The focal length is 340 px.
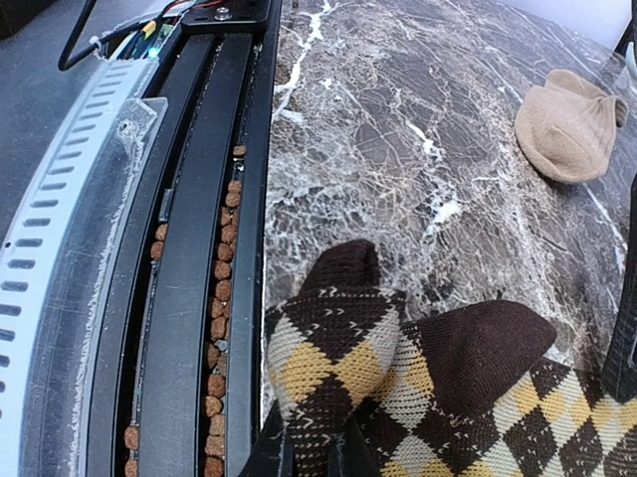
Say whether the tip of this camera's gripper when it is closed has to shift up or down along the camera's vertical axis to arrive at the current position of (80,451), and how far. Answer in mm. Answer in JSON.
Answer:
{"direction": "down", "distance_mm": 20}

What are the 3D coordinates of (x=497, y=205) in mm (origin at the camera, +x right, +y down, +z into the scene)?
(95, -17, 154)

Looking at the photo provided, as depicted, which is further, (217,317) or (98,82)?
(98,82)

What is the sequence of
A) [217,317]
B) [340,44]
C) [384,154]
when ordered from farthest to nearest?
1. [340,44]
2. [384,154]
3. [217,317]

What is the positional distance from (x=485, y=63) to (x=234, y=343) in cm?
29.1

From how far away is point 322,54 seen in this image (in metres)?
0.216

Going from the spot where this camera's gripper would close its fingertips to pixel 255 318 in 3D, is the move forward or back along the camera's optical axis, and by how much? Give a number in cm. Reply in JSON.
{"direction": "forward", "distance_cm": 2.3}

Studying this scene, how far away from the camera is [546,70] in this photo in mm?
264

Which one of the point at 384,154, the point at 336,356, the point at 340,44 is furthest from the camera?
the point at 340,44

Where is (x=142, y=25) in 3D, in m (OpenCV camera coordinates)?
(-0.145, -0.187, 0.233)

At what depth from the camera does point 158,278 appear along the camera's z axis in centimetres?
12.0

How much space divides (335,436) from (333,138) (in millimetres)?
138

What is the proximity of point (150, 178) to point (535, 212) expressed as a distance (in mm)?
195

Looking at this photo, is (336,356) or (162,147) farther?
(162,147)

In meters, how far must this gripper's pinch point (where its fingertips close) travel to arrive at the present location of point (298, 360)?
0.029

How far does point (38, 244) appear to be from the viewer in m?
0.118

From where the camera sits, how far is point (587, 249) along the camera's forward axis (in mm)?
145

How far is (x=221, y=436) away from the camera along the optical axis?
0.098m

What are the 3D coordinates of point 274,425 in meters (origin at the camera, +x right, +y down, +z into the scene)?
(-0.008, 0.045, 0.073)

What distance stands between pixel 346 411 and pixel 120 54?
0.280m

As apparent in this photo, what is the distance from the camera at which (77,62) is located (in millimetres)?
193

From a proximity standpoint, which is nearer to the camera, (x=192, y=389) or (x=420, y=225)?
(x=192, y=389)

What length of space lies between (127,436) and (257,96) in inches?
7.01

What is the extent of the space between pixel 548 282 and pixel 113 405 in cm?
18.6

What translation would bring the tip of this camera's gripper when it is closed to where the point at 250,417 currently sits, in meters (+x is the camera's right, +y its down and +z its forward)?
(-0.019, 0.005, 0.004)

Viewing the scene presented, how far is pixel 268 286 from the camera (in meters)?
0.123

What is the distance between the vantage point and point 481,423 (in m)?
0.091
